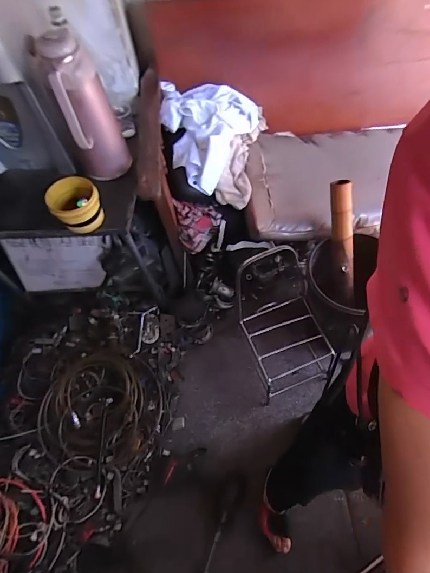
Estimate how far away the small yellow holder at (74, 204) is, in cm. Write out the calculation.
Endpoints: (45, 204), (101, 204)
Physical size ≈ 15.2 cm
Size in the image = 101 − 45 = 56 px
Focal length ≈ 340 px
Distance from the camera = focal length × physical size / size in the image = 340 × 15.2 / 56 = 92.3 cm
